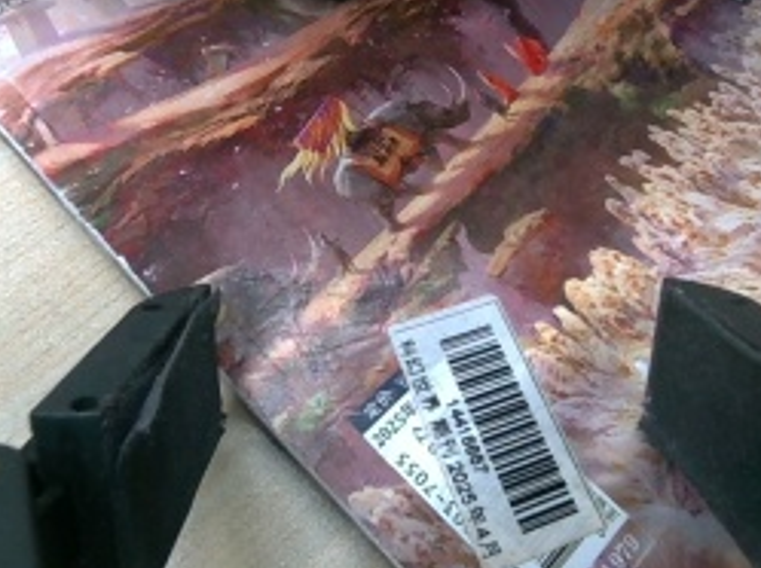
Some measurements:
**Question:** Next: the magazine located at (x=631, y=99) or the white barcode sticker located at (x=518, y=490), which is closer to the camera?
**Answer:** The white barcode sticker

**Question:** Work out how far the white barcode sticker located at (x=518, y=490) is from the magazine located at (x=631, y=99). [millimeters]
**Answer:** Around 85 mm

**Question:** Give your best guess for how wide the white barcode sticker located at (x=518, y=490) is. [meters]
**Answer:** Around 0.020 m

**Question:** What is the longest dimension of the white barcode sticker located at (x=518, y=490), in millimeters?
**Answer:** Around 41 mm

